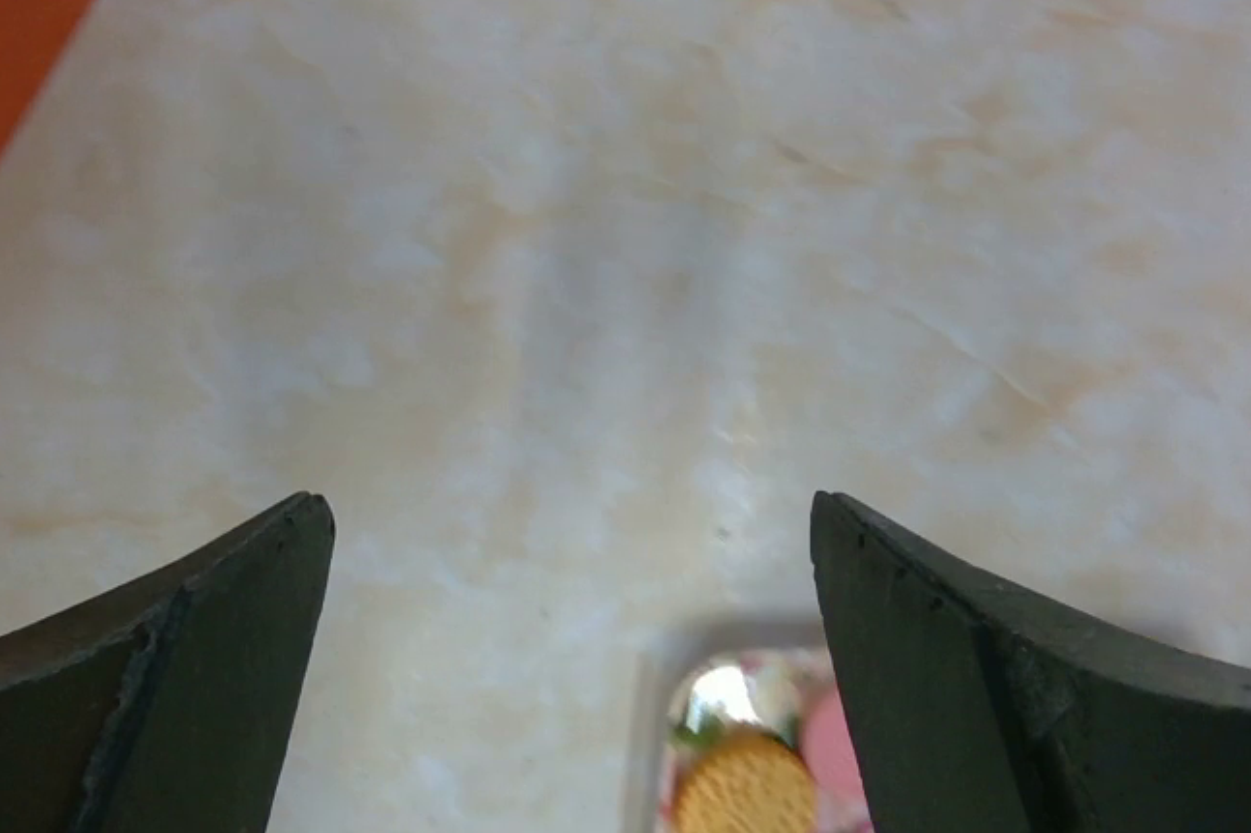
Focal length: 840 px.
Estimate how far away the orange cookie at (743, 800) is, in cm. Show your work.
Physical size: about 4.9 cm
Edge pixels: (675, 800), (814, 800)
Apparent size = 814 - 675 = 139 px
Depth = focal length * physical size / apparent size = 840 * 4.9 / 139 = 29.6 cm
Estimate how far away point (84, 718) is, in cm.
7.5
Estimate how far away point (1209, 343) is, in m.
0.295
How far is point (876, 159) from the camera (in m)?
0.267
